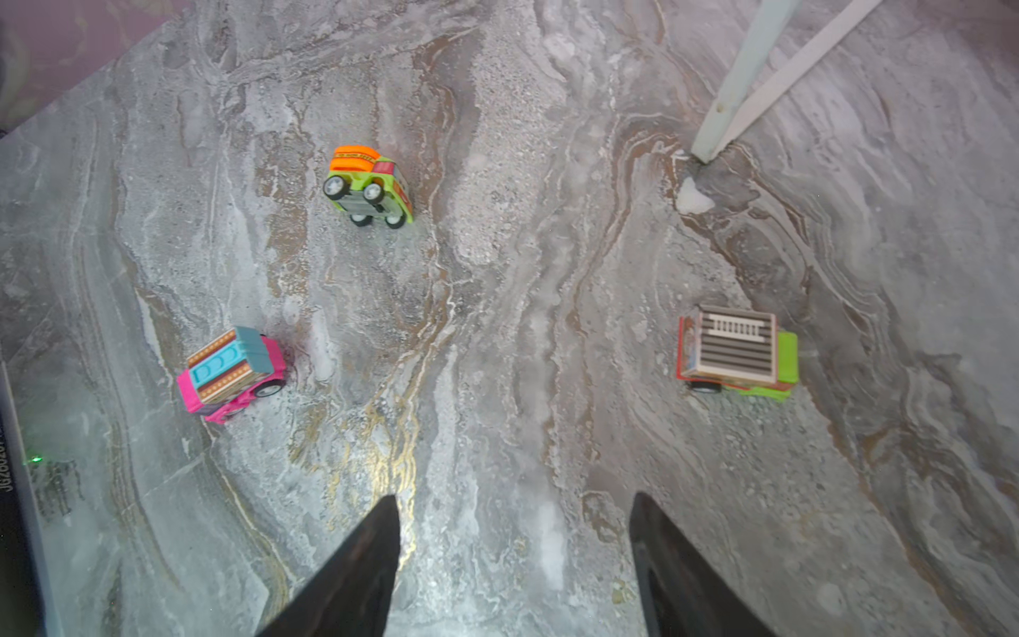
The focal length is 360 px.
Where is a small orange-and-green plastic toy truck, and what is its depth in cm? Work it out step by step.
Position in the image: (366, 191)
Edges: (323, 183), (407, 188)
Size in pixels = √((407 - 323)² + (188 - 183)²) = 84 px
True size ≈ 4.5 cm
Distance from the camera = focal length × true size / size in pixels = 360 × 4.5 / 84 = 19.3 cm
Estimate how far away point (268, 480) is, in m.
0.189
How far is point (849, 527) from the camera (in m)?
0.152
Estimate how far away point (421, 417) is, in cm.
18.7
